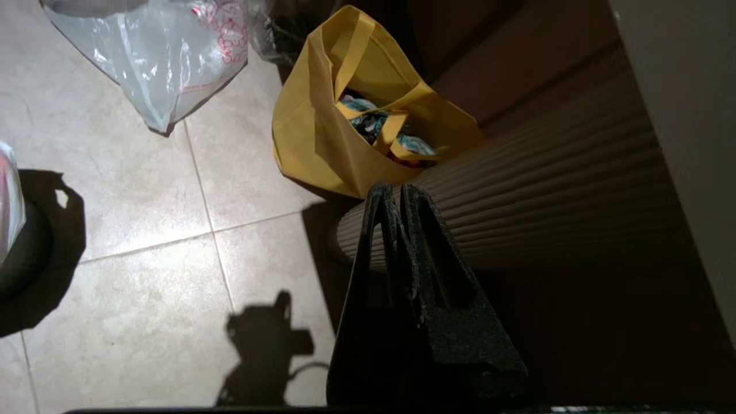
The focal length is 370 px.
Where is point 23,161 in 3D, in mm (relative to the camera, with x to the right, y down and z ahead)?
(-556, -75, 595)

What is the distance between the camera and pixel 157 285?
648 mm

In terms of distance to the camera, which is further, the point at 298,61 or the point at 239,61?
the point at 239,61

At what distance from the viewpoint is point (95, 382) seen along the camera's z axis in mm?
589

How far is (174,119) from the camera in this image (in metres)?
0.685

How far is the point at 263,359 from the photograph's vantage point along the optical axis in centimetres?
69.3

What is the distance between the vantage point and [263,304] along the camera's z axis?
2.333ft

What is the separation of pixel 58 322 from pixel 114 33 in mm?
483

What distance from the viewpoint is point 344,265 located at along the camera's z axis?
77.6 cm

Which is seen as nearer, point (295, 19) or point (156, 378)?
point (156, 378)

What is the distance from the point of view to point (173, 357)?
0.639 meters

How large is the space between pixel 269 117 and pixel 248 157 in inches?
3.96

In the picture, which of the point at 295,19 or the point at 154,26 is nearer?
the point at 154,26

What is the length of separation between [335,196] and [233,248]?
9.21 inches

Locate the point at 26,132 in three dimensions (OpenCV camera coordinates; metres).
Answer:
(-0.557, -0.124, 0.602)

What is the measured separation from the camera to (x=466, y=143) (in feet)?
2.124

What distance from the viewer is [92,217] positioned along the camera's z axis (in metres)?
0.628

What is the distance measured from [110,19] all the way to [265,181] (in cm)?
37.1

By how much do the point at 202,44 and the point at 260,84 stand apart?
140mm

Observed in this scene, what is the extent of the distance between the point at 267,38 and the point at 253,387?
0.676 metres

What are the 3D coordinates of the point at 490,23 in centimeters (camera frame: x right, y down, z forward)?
(23.3, -35.3, 70.8)
